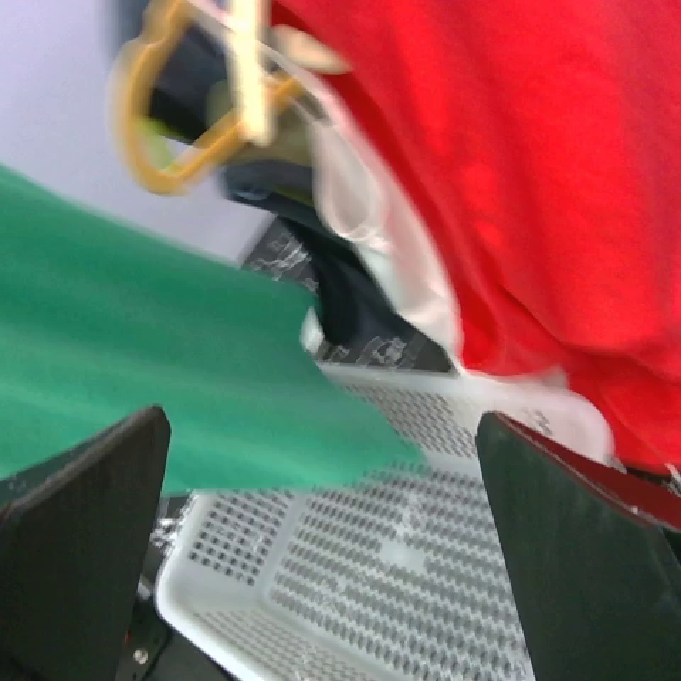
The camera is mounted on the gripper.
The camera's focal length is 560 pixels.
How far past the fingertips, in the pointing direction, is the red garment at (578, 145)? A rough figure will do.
roughly 16 cm
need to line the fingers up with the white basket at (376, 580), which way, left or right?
right
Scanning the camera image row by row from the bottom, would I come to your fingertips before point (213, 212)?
yes
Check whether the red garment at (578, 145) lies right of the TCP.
yes
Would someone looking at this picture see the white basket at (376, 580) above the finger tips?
no
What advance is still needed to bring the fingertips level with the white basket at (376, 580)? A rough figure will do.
roughly 8 cm
